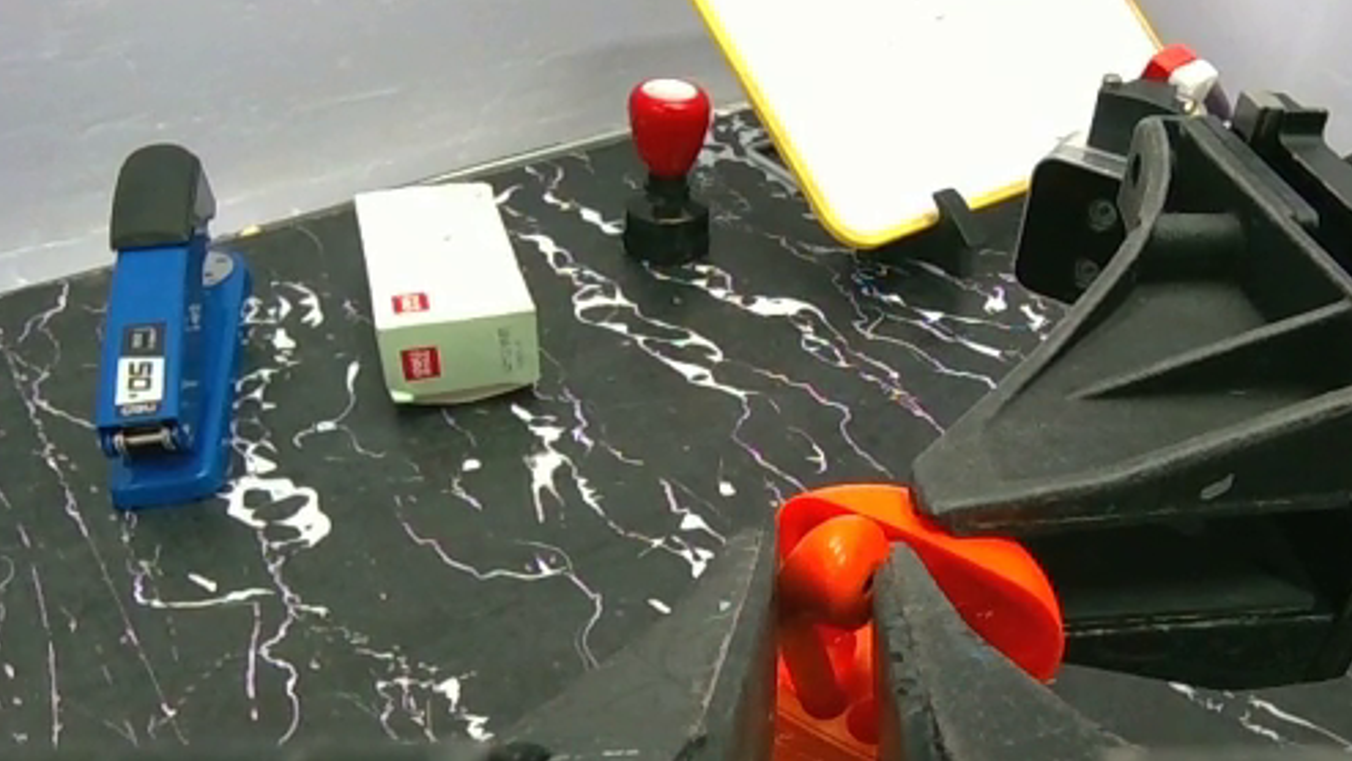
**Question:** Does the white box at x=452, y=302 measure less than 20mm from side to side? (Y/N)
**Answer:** N

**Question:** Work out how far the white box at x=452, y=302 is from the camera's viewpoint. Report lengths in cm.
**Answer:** 38.8cm

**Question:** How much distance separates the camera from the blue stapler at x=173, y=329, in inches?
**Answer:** 13.9in

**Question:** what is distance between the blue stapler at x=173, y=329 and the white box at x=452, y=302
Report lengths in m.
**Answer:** 0.089m

